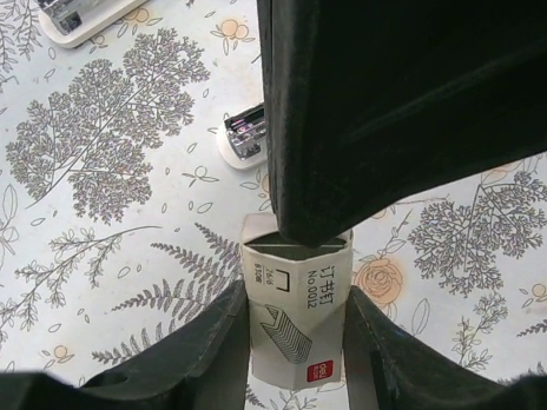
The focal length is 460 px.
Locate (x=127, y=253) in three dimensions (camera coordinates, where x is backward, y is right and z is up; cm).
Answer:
(-26.9, -8.3, -2.8)

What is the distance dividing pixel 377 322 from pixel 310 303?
26mm

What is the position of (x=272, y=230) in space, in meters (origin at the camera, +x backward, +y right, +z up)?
(-0.124, 0.000, -0.007)

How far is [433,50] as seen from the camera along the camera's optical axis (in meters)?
0.071

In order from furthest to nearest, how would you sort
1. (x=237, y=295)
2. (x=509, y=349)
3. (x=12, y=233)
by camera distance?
(x=12, y=233), (x=509, y=349), (x=237, y=295)

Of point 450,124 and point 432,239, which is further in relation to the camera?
point 432,239

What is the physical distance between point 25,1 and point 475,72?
30.3cm

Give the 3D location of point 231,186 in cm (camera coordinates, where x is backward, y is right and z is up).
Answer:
(-26.8, -2.4, 1.0)

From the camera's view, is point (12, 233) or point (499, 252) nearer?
point (499, 252)

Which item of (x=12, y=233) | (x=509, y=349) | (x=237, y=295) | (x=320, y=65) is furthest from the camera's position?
(x=12, y=233)

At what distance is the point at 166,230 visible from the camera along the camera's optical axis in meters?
0.269

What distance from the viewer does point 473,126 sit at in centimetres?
8.5

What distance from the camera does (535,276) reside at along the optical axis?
0.811ft

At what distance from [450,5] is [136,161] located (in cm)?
23.4

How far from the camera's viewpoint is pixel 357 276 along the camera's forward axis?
25.6 cm

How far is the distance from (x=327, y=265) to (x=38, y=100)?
9.28 inches

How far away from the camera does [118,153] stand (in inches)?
10.88

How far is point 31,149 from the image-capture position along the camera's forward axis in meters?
0.281

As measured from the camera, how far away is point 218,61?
0.909 ft

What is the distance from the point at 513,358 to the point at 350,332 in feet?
0.571

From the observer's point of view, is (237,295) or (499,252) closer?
(237,295)

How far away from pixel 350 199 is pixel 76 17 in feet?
0.786

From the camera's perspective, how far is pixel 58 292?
0.888ft
